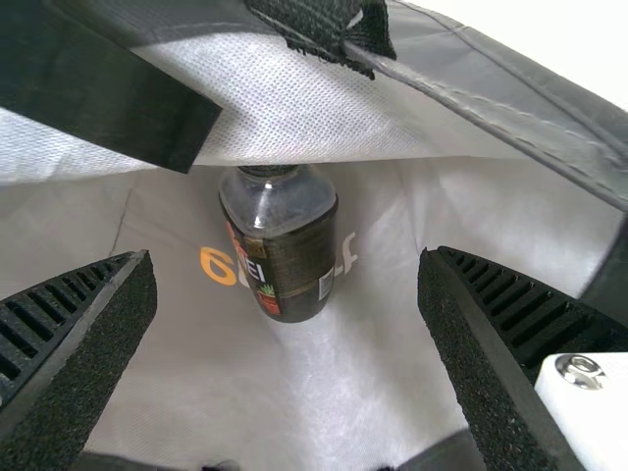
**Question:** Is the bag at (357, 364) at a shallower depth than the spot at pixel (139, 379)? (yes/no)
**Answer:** no

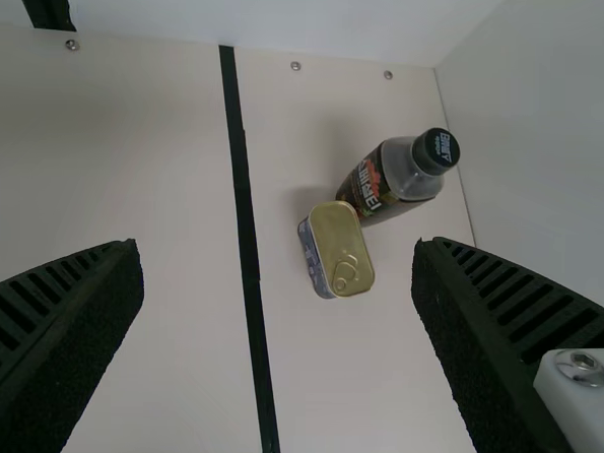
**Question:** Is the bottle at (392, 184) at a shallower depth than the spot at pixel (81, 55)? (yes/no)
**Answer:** yes

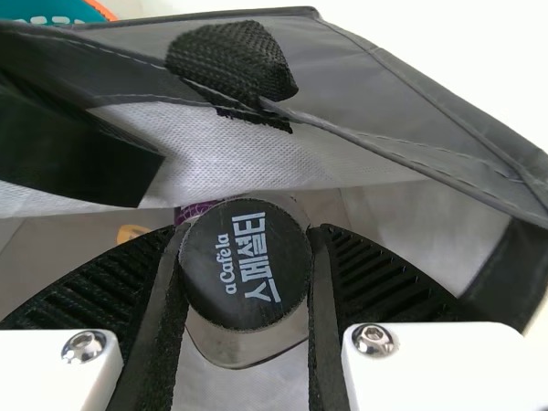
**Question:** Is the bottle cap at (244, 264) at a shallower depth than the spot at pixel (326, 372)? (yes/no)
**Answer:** no

